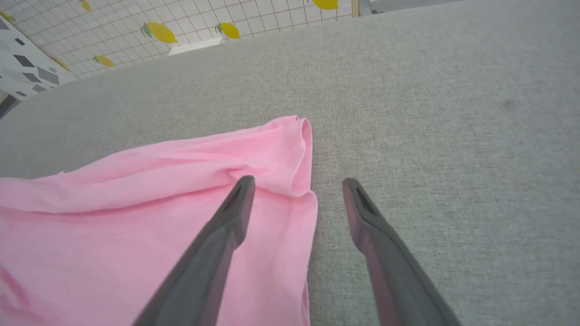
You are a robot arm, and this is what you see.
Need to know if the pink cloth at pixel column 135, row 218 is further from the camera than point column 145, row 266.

yep

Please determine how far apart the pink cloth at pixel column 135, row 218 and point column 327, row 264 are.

approx. 14.6cm

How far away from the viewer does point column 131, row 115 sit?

approx. 25.7cm

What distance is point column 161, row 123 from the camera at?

approx. 23.2cm

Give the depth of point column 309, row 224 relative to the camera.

approx. 14.0cm

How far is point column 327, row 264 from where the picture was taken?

approx. 12.9cm

